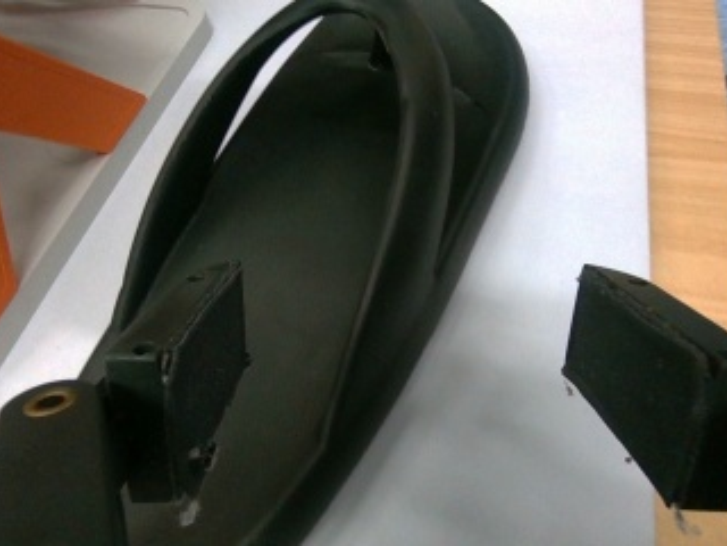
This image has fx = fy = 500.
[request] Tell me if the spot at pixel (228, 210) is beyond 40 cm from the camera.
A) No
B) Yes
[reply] A
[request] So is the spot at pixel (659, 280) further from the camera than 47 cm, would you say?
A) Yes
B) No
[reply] B
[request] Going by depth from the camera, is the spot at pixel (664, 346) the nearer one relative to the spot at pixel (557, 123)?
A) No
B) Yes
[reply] B
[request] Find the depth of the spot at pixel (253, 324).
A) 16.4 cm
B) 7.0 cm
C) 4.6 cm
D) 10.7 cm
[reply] A
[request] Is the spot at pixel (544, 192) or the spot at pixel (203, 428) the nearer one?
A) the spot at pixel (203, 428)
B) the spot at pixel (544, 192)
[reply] A
